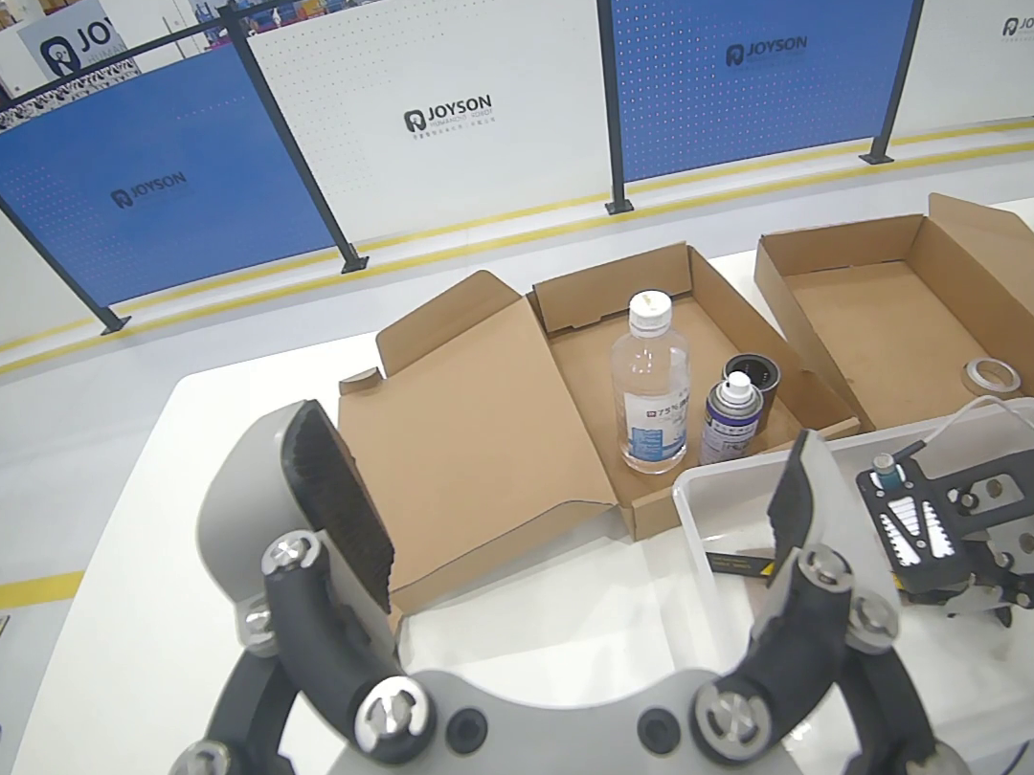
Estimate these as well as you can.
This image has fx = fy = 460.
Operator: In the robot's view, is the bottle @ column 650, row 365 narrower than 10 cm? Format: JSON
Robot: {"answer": true}
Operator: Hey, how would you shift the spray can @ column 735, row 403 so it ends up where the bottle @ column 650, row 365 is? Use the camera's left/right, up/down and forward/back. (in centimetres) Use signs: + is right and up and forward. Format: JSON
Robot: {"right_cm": -7.0, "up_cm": 2.9, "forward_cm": -1.1}
